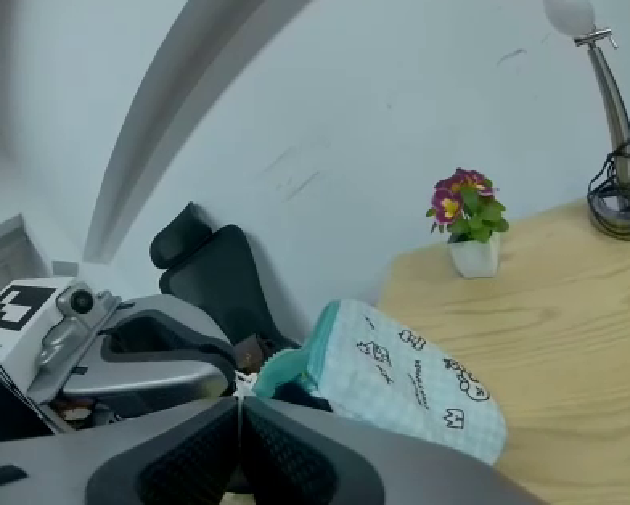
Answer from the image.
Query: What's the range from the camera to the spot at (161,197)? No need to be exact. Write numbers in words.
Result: ninety-two centimetres
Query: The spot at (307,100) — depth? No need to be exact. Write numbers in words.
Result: sixty centimetres
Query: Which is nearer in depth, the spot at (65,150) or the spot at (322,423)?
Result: the spot at (322,423)
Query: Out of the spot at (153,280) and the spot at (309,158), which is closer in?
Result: the spot at (309,158)
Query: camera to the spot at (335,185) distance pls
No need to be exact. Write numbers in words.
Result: sixty-nine centimetres
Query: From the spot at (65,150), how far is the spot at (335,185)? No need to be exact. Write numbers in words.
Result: one hundred twenty-seven centimetres
